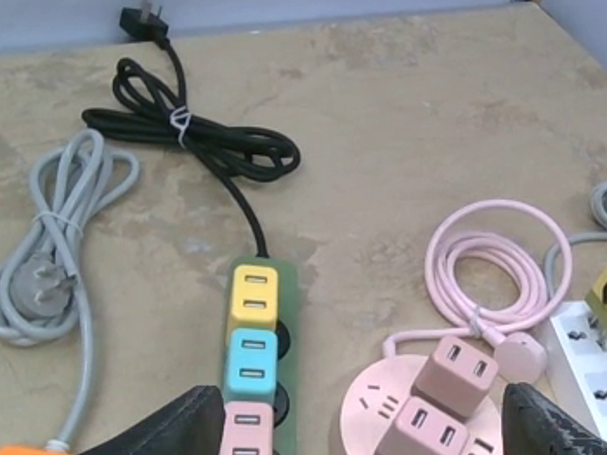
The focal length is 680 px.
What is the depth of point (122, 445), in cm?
10.5
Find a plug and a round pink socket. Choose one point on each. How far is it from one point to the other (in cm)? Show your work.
Plug: pixel (144, 26), depth ~ 60.7 cm
Round pink socket: pixel (377, 393), depth ~ 42.3 cm
Gap across the image ~ 37.1 cm
Depth gap = 60.7 - 42.3 = 18.4 cm
Total distance = sqrt(gap across the image**2 + depth gap**2) = sqrt(37.1**2 + 18.4**2) = 41.4 cm
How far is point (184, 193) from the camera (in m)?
0.516
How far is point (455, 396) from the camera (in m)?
0.399
